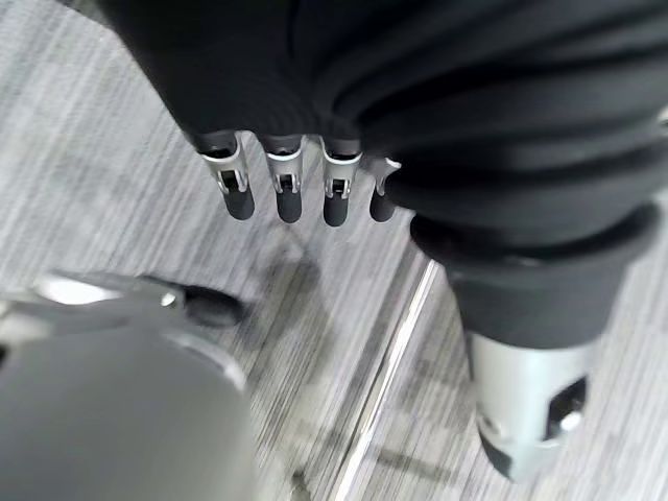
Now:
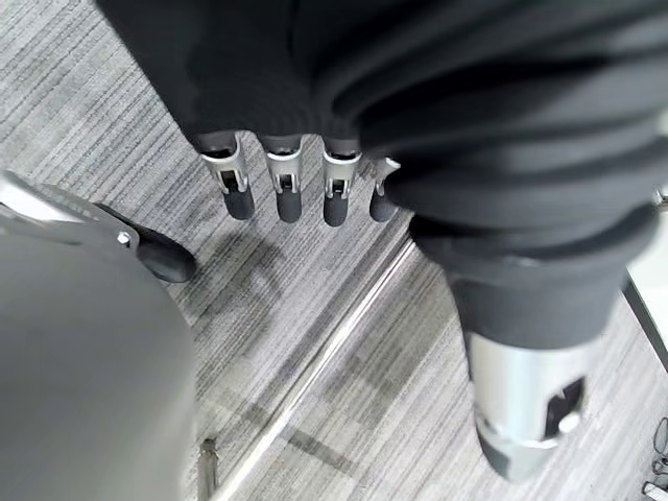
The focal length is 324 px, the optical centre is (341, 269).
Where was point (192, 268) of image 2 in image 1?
[240, 311]
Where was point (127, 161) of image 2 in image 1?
[159, 230]
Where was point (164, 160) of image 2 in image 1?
[190, 219]
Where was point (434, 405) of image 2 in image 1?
hidden
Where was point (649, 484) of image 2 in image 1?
out of view
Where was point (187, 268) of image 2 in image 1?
[235, 311]
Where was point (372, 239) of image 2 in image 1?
[404, 239]
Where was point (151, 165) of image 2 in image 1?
[180, 226]
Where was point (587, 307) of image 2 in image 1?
on the gripper
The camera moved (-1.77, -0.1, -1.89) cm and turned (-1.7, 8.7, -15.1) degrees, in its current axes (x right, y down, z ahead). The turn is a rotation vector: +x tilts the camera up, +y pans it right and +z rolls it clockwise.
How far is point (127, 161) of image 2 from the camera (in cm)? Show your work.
Match in image 1: (159, 230)
Lens distortion: small
Corrected for the turn = (159, 230) rotated by (1.7, -8.7, 15.1) degrees = (107, 158)
Parallax in x = 107 - 127 = -20 px
Pixels from centre = 107 - 341 = -234 px
Depth = (focal length × move right - pixels from centre × move ahead) / parallax = (324 × (-1.77) - (-234) × (-1.89)) / (-20) = (-573.48 - 442.26) / (-20) = -1015.74 / (-20) = 50.8 cm
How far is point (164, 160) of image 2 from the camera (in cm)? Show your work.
Match in image 1: (190, 219)
Lens distortion: small
Corrected for the turn = (190, 219) rotated by (1.7, -8.7, 15.1) degrees = (146, 156)
Parallax in x = 146 - 164 = -18 px
Pixels from centre = 146 - 341 = -195 px
Depth = (focal length × move right - pixels from centre × move ahead) / parallax = (324 × (-1.77) - (-195) × (-1.89)) / (-18) = (-573.48 - 368.55) / (-18) = -942.03 / (-18) = 52.3 cm
